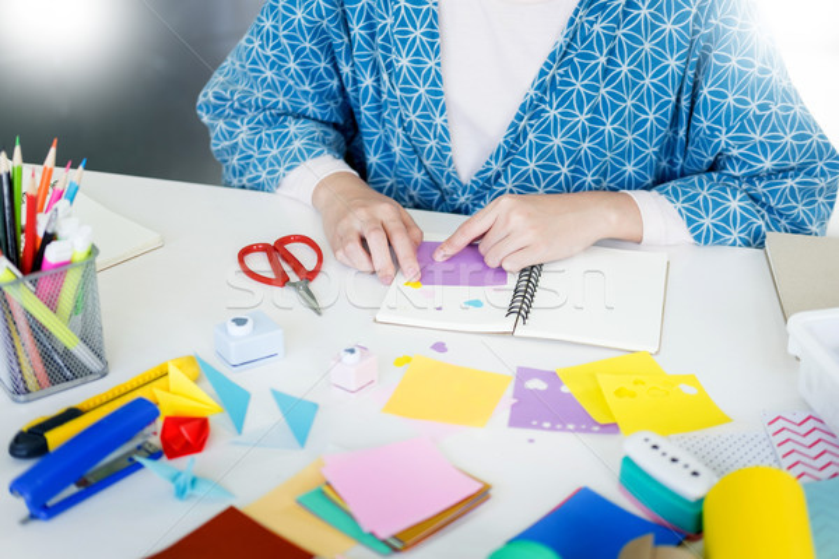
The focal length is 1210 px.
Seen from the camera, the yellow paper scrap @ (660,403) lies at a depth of 1.066 metres.
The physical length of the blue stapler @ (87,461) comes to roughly 0.125 metres.
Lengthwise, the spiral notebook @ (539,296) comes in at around 0.276 metres.
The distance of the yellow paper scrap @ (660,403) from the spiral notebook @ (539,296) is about 0.206 metres.
